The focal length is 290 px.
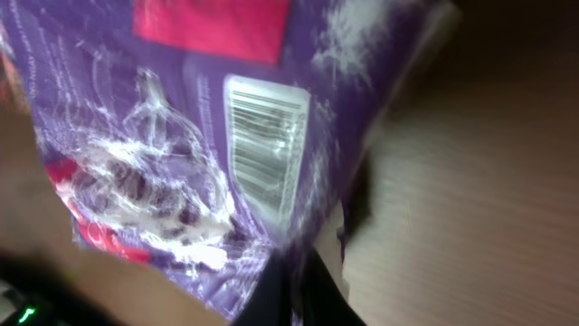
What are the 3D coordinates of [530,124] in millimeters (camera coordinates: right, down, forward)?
(82, -13, 98)

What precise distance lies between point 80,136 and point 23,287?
417mm

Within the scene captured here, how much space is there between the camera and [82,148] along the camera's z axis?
13.3 cm

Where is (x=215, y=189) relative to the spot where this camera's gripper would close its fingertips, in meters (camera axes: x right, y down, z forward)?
(-0.029, -0.023, 0.026)

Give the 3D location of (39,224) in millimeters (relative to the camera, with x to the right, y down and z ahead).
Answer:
(-251, 63, 295)

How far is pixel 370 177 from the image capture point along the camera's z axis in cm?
13.0

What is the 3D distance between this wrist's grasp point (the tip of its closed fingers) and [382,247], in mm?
70

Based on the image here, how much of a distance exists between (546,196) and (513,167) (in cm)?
1.6

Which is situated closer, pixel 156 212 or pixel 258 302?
pixel 258 302

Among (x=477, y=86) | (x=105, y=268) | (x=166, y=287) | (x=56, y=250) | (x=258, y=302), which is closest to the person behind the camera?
(x=258, y=302)

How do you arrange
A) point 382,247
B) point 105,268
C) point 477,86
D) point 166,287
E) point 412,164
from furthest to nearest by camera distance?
point 105,268
point 166,287
point 382,247
point 412,164
point 477,86

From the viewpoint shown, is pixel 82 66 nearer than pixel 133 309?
Yes

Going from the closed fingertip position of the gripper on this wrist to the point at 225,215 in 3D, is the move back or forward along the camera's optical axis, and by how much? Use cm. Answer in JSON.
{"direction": "forward", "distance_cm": 2.6}

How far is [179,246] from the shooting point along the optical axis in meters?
0.13

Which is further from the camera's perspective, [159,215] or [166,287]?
[166,287]

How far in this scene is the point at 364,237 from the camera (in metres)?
0.15

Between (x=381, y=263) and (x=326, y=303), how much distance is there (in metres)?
0.10

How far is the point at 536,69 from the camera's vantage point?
91 millimetres

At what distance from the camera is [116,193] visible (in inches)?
5.21

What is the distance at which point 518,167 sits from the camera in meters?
0.10

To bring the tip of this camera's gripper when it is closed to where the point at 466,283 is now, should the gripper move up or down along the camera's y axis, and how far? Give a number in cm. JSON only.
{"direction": "down", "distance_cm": 2.3}

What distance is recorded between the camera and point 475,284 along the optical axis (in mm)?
135

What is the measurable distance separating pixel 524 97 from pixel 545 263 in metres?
0.07

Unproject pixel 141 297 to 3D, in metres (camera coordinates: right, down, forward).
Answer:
(-0.142, 0.132, 0.284)

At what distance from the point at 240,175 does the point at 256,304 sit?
6.3cm

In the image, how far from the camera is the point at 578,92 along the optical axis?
90mm
